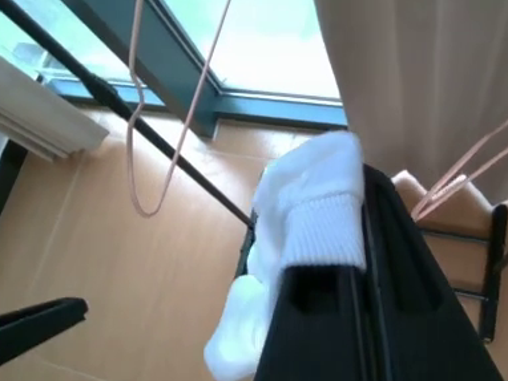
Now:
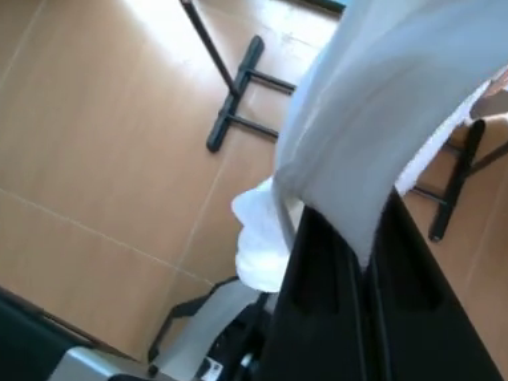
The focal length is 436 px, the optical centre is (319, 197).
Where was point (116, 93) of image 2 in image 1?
[145, 247]
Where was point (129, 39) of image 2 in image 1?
[152, 195]
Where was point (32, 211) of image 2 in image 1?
[76, 379]
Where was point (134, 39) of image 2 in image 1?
[157, 194]
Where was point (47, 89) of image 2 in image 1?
[83, 255]
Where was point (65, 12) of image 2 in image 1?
[95, 182]
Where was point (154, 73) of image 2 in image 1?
[178, 222]
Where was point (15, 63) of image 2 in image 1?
[54, 236]
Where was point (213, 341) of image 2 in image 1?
out of view
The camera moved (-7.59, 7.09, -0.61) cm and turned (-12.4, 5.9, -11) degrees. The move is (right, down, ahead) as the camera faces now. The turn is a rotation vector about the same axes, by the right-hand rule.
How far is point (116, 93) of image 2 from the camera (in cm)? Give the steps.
Match in image 1: (145, 247)
Lens distortion: small
Corrected for the turn = (145, 247) rotated by (12.4, -5.9, 11) degrees = (92, 112)
Shift in x = 92 - 116 = -24 px
Pixels from centre = 92 - 319 = -227 px
Depth = (focal length × move right - pixels from centre × move ahead) / shift = (436 × (-7.59) - (-227) × (-0.61)) / (-24) = (-3309.24 - 138.47) / (-24) = -3447.71 / (-24) = 143.7 cm
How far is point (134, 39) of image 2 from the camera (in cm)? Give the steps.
Match in image 1: (157, 194)
Lens distortion: small
Corrected for the turn = (157, 194) rotated by (12.4, -5.9, 11) degrees = (111, 58)
Shift in x = 111 - 134 = -23 px
Pixels from centre = 111 - 319 = -208 px
Depth = (focal length × move right - pixels from centre × move ahead) / shift = (436 × (-7.59) - (-208) × (-0.61)) / (-23) = (-3309.24 - 126.88) / (-23) = -3436.12 / (-23) = 149.4 cm
